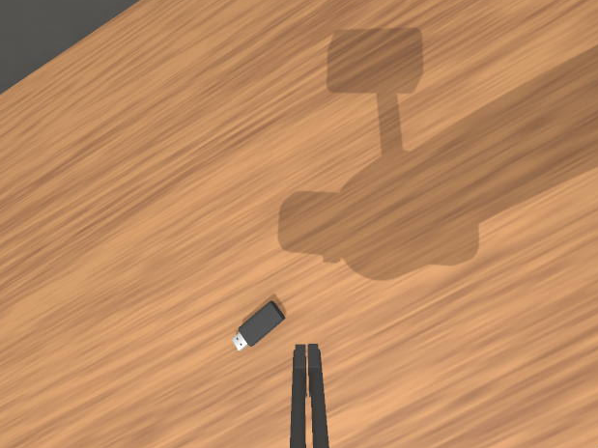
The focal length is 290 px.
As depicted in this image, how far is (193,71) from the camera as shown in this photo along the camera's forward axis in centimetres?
31.3

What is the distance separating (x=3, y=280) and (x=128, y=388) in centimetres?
19.2

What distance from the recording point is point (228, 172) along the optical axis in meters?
0.278

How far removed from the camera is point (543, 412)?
0.189 meters

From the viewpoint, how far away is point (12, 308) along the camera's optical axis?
29.8 cm

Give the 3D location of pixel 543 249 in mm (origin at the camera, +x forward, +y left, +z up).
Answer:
(208, -177, -18)

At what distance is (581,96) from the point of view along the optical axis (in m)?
0.225

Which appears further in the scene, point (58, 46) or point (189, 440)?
point (58, 46)

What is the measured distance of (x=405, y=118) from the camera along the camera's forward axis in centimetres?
25.2

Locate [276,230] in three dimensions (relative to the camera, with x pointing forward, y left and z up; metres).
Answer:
(0.255, 0.019, -0.005)

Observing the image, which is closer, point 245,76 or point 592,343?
point 592,343

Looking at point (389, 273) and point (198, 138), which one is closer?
point (389, 273)

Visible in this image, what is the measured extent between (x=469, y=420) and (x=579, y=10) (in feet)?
1.098

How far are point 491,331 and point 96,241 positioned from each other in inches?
14.04

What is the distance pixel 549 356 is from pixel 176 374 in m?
0.281

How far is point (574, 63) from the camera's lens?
231 mm

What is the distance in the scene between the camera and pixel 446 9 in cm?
26.5
